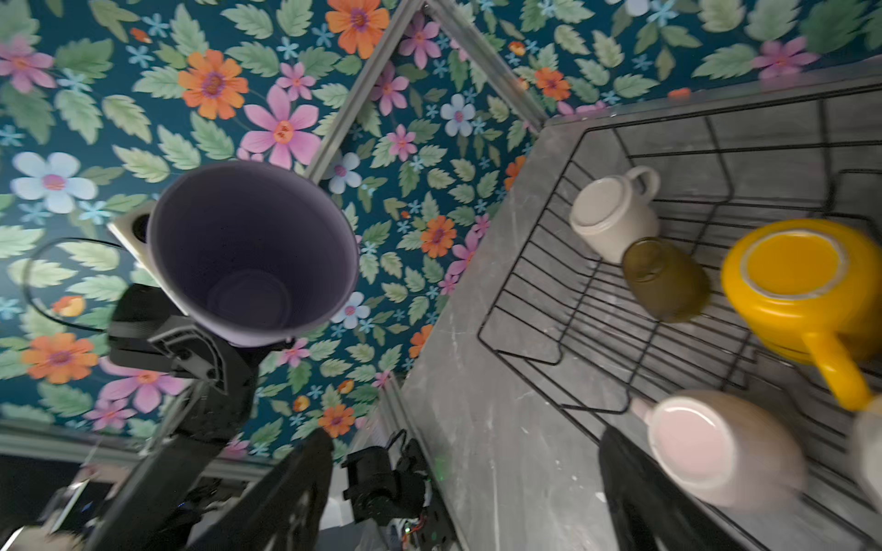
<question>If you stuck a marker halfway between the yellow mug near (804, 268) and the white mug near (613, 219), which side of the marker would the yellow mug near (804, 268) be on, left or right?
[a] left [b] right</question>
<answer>[b] right</answer>
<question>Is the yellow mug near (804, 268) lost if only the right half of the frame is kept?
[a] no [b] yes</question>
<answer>[a] no</answer>
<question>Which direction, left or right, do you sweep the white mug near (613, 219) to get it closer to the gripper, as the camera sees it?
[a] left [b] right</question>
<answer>[a] left</answer>
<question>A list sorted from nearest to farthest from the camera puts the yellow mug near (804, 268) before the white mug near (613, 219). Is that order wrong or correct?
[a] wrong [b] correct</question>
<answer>[b] correct</answer>
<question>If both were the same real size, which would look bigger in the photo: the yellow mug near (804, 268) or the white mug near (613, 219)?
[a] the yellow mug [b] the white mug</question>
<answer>[a] the yellow mug</answer>
